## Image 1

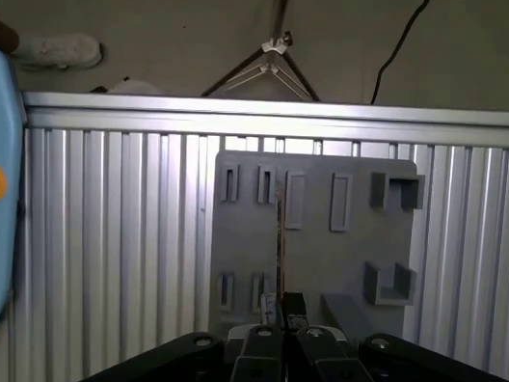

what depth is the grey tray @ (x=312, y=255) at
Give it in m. 0.394
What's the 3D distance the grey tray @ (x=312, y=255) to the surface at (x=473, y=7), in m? 1.168
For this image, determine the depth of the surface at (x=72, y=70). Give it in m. 1.151
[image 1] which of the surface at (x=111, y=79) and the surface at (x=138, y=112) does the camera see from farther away surface at (x=111, y=79)
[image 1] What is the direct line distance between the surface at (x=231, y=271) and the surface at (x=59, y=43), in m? 1.013
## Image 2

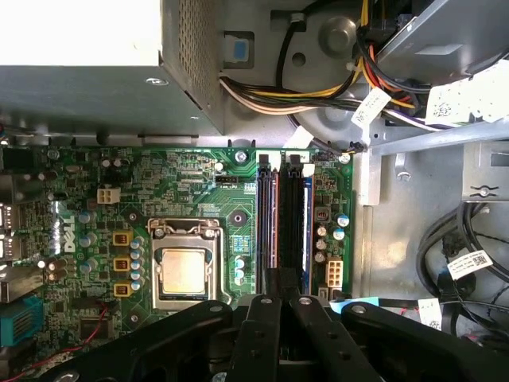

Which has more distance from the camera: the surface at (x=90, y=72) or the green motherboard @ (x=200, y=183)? green motherboard @ (x=200, y=183)
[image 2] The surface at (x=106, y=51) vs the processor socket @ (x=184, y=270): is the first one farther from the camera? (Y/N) N.
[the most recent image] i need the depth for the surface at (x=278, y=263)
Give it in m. 0.214
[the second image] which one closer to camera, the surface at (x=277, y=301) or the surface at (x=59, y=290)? surface at (x=277, y=301)
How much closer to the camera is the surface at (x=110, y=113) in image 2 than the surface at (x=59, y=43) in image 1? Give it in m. 0.941
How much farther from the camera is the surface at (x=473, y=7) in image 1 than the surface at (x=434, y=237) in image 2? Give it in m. 0.941
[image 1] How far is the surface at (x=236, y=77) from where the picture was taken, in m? 1.038
